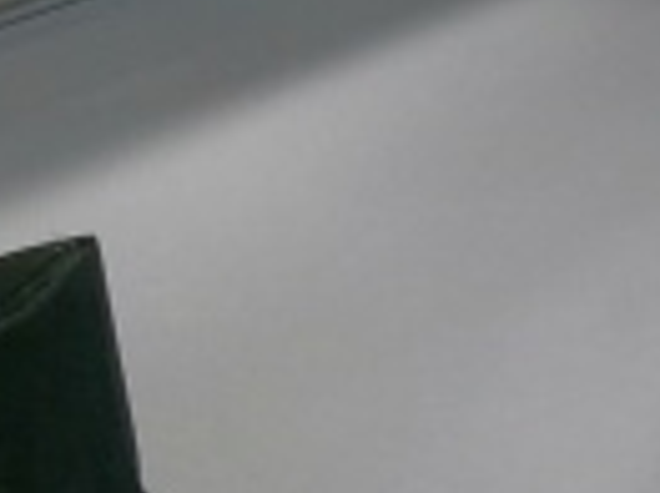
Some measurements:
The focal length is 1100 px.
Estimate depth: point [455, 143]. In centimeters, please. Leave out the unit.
20.6
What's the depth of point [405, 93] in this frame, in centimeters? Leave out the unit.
21.6
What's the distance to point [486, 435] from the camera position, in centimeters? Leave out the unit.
16.1
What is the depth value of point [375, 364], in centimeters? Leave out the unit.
17.1
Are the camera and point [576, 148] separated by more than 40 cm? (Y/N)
N
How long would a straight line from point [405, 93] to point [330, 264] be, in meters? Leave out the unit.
0.047
